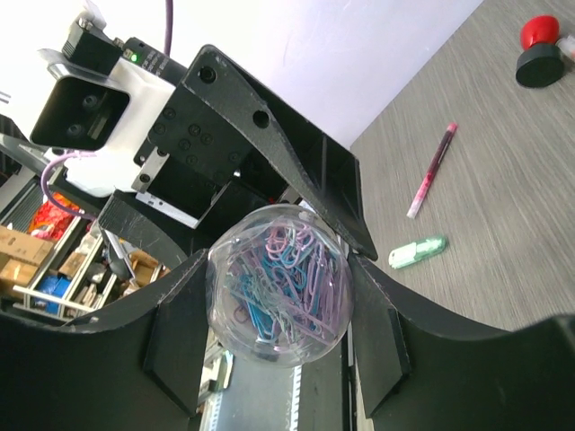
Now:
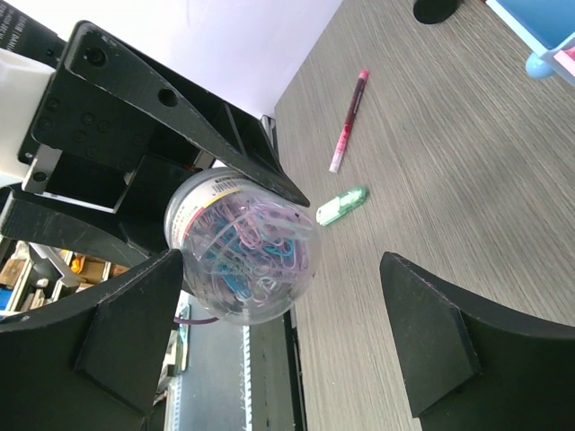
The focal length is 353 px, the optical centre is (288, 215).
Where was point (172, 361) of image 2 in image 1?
[214, 377]
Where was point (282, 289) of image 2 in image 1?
moved
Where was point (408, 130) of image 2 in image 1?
[498, 188]
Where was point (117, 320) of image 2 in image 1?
on the gripper
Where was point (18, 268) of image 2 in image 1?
[79, 262]
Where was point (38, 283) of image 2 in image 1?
[93, 278]
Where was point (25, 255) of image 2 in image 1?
[87, 250]
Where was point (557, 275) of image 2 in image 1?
out of view
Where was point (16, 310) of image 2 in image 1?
[71, 300]
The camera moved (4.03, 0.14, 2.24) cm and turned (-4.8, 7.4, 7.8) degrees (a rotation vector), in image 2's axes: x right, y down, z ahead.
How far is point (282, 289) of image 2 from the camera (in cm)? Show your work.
In image 1: it moved, so can't triangulate
Depth ≈ 14.9 cm
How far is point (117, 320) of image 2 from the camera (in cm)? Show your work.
In image 1: it moves with the camera, so can't triangulate
Depth ≈ 8.9 cm
